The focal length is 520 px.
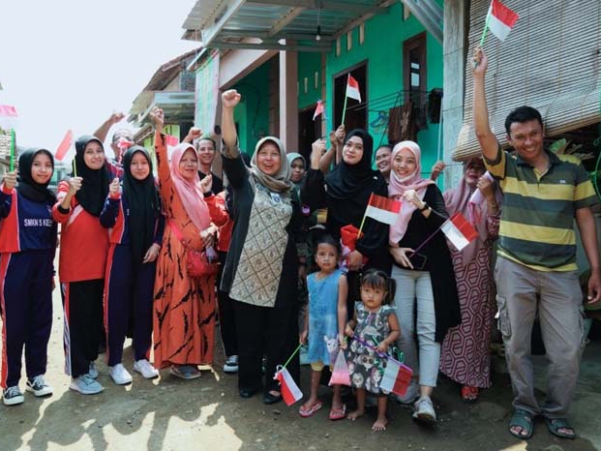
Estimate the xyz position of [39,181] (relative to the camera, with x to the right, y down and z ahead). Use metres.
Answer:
(-1.69, -0.28, 3.36)

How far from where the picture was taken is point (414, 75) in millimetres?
5677

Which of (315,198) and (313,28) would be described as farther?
(313,28)

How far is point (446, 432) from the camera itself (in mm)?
2970

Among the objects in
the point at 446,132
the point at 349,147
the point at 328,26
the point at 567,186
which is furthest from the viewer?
the point at 328,26

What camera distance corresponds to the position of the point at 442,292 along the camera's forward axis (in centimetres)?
309

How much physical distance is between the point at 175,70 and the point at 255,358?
42.5ft

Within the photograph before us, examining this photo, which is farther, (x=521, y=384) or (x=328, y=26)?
(x=328, y=26)

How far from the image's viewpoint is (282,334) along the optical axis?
3402 millimetres

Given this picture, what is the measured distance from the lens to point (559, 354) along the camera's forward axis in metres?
2.80

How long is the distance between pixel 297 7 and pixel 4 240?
13.4 ft

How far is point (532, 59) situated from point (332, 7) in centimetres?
338

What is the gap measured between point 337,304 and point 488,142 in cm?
128

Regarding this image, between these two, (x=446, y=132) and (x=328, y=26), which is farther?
(x=328, y=26)

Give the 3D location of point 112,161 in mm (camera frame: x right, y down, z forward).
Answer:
(-1447, -496, 4006)

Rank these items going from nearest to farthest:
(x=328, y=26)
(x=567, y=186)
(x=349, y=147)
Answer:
(x=567, y=186)
(x=349, y=147)
(x=328, y=26)

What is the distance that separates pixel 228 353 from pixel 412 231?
178 centimetres

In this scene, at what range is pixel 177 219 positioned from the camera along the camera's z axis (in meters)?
3.76

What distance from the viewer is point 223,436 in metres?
2.96

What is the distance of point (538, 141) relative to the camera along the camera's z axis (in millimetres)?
2765

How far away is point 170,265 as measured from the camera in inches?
147

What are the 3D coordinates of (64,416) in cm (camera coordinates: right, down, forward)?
(-145, 118, 320)

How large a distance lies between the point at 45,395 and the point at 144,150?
177cm
